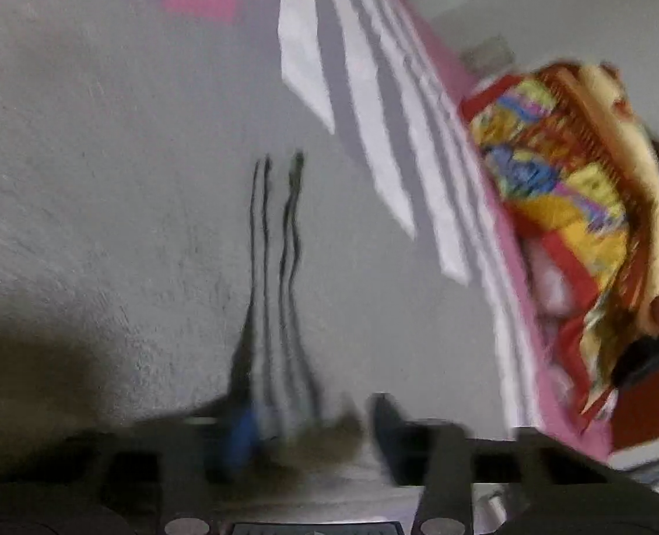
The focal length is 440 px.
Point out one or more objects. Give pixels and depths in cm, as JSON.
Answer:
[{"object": "grey pants", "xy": [24, 158], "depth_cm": 10.8}]

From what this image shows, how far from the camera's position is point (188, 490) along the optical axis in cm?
6.9

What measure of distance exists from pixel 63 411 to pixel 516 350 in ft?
1.637

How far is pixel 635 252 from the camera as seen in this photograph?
65.3 centimetres

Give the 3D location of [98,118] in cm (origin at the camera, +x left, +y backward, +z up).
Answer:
(8.4, -13.7, 5.6)

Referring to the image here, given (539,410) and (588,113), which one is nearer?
(539,410)

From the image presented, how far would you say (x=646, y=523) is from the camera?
0.050 m

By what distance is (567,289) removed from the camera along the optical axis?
687mm

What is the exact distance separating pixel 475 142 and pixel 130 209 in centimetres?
81.6

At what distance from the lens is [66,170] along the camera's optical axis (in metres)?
0.120

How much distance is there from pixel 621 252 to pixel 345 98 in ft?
2.023

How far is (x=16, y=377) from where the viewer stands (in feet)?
0.282

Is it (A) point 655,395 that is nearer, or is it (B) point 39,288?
(B) point 39,288

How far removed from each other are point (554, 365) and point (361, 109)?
24.46 inches

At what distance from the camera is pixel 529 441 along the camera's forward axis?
0.288 ft

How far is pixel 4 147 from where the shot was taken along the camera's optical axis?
103mm

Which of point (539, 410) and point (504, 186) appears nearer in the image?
point (539, 410)

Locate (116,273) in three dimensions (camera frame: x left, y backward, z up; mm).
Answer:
(64, -120, -1)
